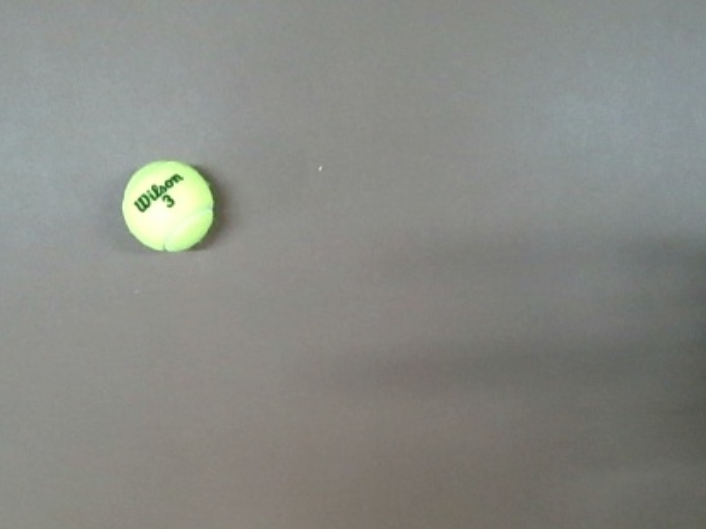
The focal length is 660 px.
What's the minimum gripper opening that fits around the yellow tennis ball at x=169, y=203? 6.6 centimetres
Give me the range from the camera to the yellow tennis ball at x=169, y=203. 48.7 centimetres
